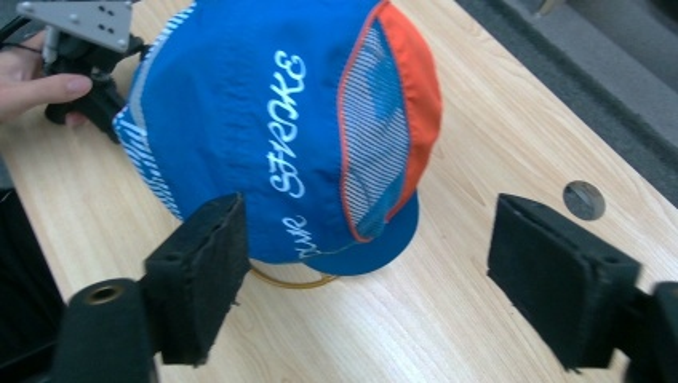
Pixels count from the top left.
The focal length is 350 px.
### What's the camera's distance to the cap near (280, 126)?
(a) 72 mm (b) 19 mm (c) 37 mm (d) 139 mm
(d)

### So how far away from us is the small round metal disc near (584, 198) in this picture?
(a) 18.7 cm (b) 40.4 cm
(b)

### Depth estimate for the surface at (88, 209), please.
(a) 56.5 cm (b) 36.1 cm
(b)

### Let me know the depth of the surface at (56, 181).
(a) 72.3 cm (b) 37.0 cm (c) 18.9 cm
(b)

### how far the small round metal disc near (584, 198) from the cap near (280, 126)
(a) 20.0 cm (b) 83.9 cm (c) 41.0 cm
(c)

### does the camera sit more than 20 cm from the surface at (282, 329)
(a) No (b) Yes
(b)

